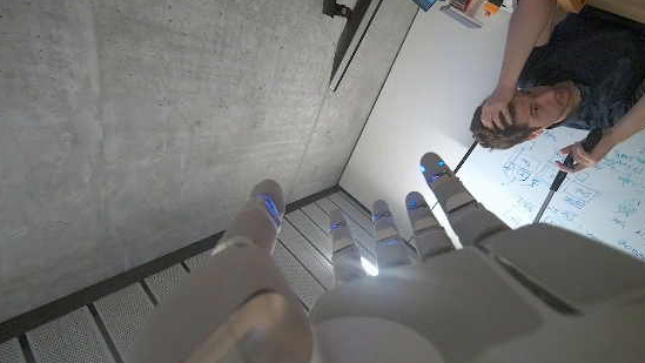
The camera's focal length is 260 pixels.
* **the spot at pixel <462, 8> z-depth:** 1.656m
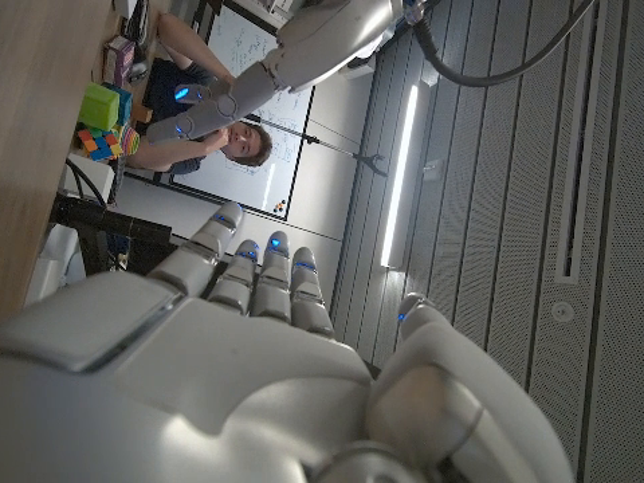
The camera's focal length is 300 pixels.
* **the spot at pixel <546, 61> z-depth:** 1.444m
